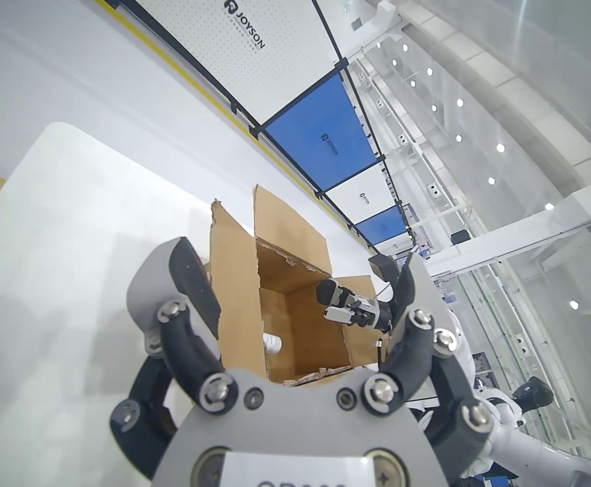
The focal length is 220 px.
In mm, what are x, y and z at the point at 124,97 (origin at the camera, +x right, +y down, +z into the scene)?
(-1006, -829, 1180)

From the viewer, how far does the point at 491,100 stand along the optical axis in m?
4.68

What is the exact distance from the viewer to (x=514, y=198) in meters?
5.19

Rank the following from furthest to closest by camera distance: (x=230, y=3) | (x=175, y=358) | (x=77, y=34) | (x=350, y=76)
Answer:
(x=350, y=76) → (x=230, y=3) → (x=77, y=34) → (x=175, y=358)

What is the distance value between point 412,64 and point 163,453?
8.47 meters

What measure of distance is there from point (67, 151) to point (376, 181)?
3.61 m

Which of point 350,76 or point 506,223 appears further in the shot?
point 506,223

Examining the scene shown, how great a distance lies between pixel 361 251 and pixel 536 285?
4.93 metres

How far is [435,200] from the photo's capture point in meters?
5.71

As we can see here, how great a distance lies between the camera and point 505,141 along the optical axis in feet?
15.67

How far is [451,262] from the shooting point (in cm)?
541.2

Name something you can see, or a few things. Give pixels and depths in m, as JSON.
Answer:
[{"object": "desk", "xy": [91, 208], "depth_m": 0.324}, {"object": "box", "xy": [281, 229], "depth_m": 0.458}]

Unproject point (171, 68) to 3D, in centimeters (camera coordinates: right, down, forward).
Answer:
(-101.4, -136.2, 162.6)

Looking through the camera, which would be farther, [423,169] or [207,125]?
[423,169]

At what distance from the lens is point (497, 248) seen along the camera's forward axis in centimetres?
494.4

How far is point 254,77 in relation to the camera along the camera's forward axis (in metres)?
1.98

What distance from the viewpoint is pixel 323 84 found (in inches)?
83.85

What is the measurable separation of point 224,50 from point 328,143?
144.0cm
